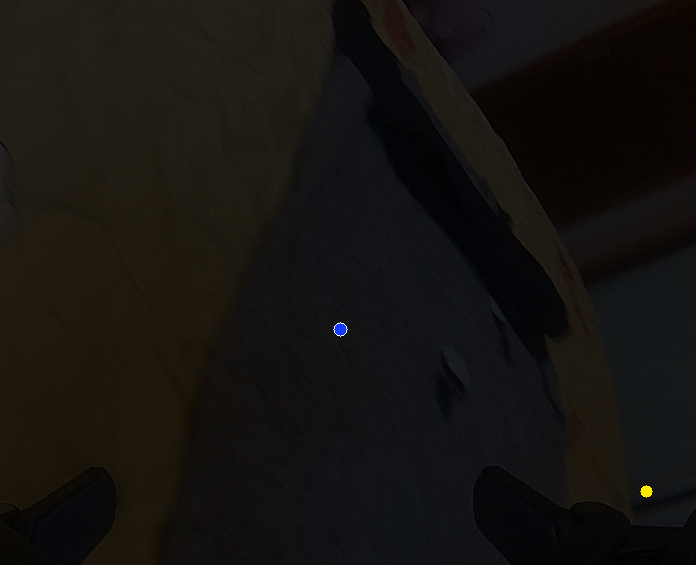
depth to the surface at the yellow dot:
1.1 meters
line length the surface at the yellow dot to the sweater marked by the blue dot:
1.2 meters
